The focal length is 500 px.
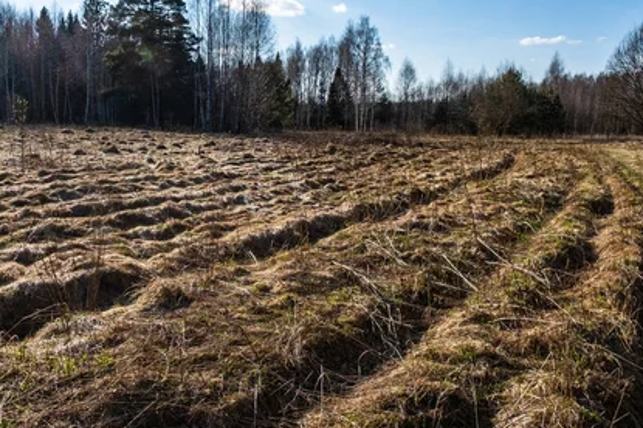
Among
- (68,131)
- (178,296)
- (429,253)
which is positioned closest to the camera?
(178,296)

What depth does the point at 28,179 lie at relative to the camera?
42.0 feet

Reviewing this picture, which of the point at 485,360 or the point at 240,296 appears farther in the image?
the point at 240,296

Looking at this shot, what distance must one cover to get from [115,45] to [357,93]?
76.9ft

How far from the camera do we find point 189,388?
402 centimetres

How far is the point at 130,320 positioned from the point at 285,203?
22.1 ft

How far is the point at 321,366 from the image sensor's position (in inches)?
179

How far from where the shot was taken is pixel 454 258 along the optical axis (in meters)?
7.35

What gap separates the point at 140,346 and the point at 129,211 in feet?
19.1

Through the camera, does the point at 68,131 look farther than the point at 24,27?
No

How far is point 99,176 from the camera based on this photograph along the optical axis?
44.7 feet

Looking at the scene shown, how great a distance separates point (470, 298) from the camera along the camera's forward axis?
628 centimetres

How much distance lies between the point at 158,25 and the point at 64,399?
131ft

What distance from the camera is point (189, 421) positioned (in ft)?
12.3

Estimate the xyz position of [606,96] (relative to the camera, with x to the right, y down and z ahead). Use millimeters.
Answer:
(21531, -8951, 40490)

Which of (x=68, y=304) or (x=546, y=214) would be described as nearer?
(x=68, y=304)

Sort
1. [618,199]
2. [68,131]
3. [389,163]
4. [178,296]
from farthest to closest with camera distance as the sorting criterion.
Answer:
1. [68,131]
2. [389,163]
3. [618,199]
4. [178,296]

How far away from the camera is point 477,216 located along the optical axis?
9702 mm

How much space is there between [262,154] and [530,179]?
10589 millimetres

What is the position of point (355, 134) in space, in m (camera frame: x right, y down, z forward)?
(2.37, -5.75, 36.53)

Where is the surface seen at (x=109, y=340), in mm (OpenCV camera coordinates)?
(-2030, 1207, 4687)

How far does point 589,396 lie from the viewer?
14.4ft

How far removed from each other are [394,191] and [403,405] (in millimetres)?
8647
